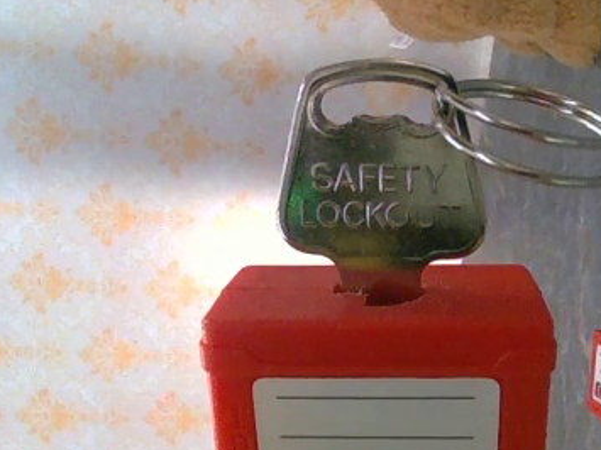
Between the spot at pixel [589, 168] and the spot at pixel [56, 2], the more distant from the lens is the spot at pixel [56, 2].
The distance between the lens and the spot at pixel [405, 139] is 2.9 in.
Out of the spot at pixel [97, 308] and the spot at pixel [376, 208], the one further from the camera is the spot at pixel [97, 308].
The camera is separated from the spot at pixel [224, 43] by 24.1 in.
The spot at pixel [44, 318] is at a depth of 26.4 in.
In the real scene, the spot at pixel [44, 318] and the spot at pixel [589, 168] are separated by 20.5 in, point to point.
